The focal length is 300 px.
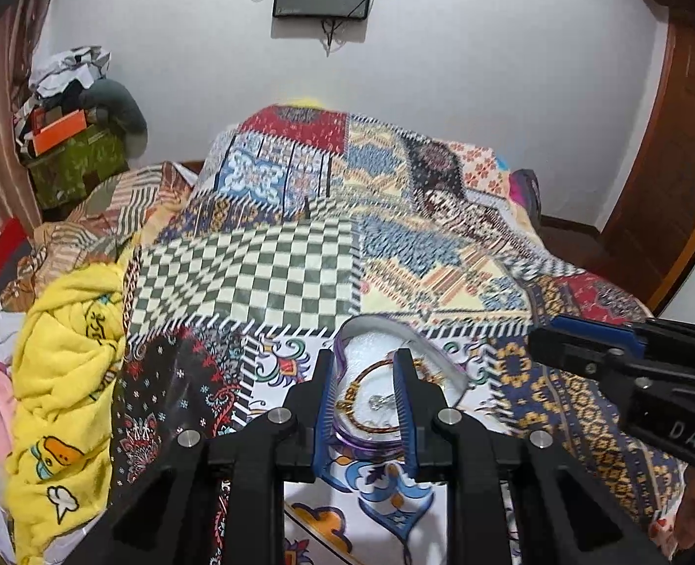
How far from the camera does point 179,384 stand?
0.198m

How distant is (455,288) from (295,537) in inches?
9.57

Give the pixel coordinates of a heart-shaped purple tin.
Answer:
[417,347]

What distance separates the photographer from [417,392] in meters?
0.091

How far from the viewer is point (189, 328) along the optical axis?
8.58 inches

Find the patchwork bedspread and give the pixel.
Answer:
(317, 271)

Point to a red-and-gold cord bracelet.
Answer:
(351, 392)

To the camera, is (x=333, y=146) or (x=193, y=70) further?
(x=193, y=70)

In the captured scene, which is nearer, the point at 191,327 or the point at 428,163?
the point at 191,327

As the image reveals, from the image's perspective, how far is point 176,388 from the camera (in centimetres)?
19.6

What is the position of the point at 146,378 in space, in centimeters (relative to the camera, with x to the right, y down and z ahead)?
(-18.4, 8.6, 22.1)

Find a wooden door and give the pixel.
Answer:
[685,163]

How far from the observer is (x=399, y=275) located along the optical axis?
0.277 m

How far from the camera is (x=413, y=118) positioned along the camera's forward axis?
128.4 cm

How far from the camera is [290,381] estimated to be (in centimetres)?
20.6

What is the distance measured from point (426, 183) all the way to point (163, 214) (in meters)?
0.541

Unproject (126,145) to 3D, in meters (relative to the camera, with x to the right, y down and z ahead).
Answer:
(-1.246, -0.753, 1.214)

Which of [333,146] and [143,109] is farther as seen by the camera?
[143,109]

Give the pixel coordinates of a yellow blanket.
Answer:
(66, 384)

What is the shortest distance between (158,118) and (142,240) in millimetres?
1243

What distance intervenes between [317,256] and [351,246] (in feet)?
0.114

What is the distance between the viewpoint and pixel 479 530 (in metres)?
0.039
